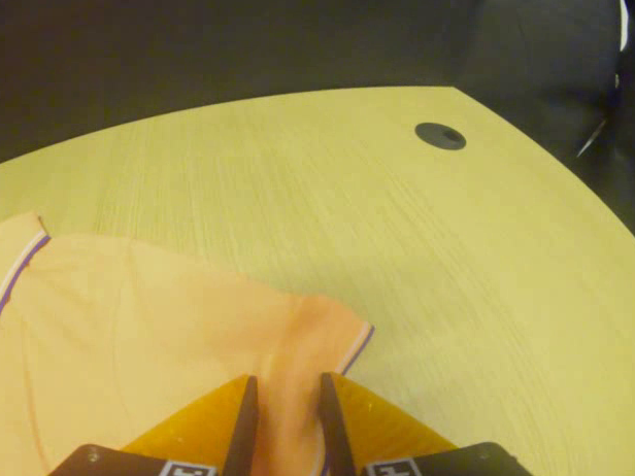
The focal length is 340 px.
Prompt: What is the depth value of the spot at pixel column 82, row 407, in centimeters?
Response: approx. 10.9 cm

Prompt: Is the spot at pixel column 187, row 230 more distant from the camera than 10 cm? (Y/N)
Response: Y

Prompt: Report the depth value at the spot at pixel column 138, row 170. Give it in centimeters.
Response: approx. 23.5 cm

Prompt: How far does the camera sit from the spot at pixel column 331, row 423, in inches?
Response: approx. 4.0 in

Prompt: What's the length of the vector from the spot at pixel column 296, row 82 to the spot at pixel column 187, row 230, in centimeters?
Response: approx. 24.7 cm

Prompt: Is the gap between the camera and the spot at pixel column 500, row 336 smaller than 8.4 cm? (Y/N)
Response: N

